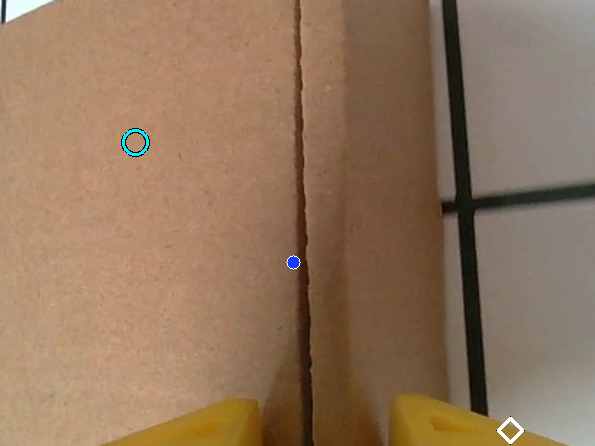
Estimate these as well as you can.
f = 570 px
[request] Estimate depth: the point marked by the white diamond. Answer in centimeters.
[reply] Approximately 7.5 centimeters
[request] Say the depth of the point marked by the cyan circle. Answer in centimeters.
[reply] Approximately 13.0 centimeters
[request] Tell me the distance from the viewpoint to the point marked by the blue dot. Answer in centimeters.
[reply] Approximately 10.4 centimeters
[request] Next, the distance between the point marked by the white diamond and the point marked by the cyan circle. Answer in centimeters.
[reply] Approximately 9.7 centimeters
